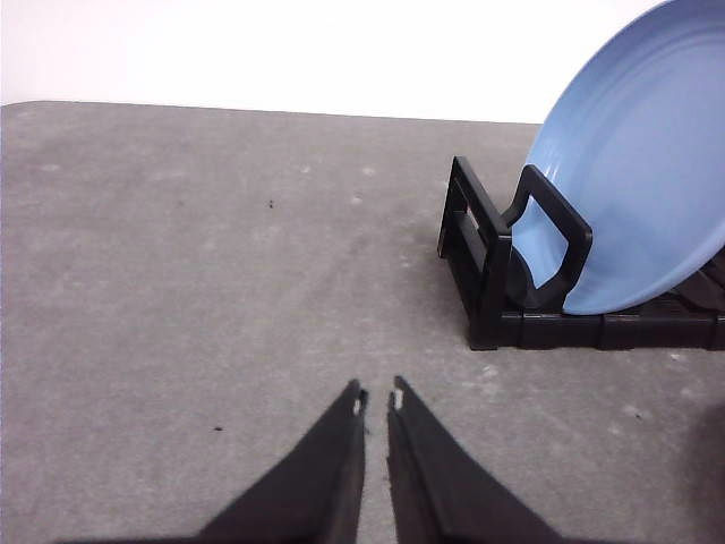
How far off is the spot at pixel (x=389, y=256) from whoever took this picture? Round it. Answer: ~40 centimetres
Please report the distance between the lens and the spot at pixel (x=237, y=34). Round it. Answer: ~65 centimetres
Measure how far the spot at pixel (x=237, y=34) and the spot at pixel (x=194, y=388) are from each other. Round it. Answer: ~53 centimetres
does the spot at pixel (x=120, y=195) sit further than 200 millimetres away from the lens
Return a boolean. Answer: true
